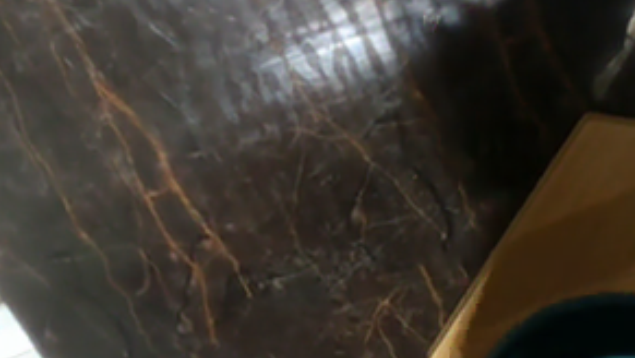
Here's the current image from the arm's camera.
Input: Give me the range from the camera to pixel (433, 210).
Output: I'd say 37.6 cm.
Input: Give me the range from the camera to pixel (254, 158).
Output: I'd say 37.6 cm.
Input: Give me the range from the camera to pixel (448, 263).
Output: I'd say 38.4 cm.
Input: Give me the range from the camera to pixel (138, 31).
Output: I'd say 36.4 cm.
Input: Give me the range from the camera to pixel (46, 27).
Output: I'd say 36.7 cm.
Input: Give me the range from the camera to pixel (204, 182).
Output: I'd say 38.3 cm.
